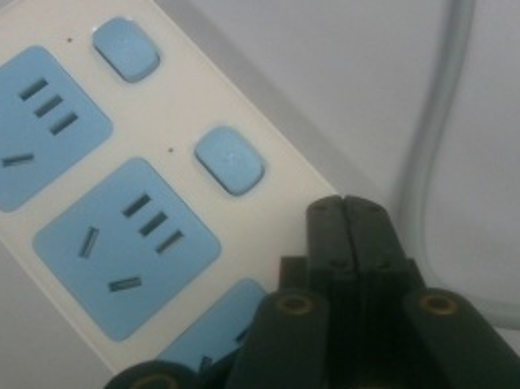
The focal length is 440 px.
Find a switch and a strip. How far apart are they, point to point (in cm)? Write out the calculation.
Switch: pixel (229, 161), depth ≈ 11.5 cm
Strip: pixel (108, 195), depth ≈ 11.1 cm
Difference across the image ≈ 3.2 cm
Depth difference = 11.5 - 11.1 = 0.4 cm
Total distance = √(difference across the image² + depth difference²) = √(3.2² + 0.4²) = 3.2 cm
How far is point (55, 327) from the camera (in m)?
0.13
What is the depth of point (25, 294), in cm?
13.2
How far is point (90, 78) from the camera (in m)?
0.12
